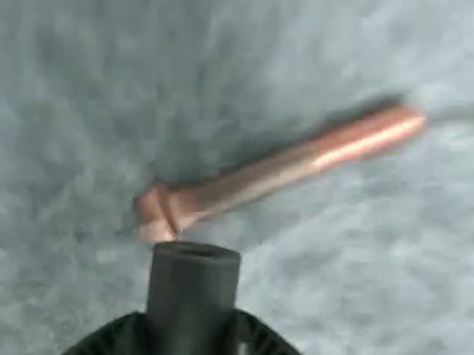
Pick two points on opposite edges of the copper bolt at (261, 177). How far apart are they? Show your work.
True size ≈ 7.5 cm
Opposite edges: (138, 221), (424, 120)
Size in the image = sqrt((424 - 138)^2 + (221 - 120)^2) = 303 px
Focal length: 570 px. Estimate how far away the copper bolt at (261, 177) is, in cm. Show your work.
Distance from the camera = focal length * true size / size in the image = 570 * 7.5 / 303 = 14.1 cm
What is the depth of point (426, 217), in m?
0.150
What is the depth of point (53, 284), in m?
0.156
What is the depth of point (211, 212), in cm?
14.3
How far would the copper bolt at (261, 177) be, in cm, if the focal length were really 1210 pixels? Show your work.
Distance from the camera = focal length * true size / size in the image = 1210 * 7.5 / 303 = 30.0 cm
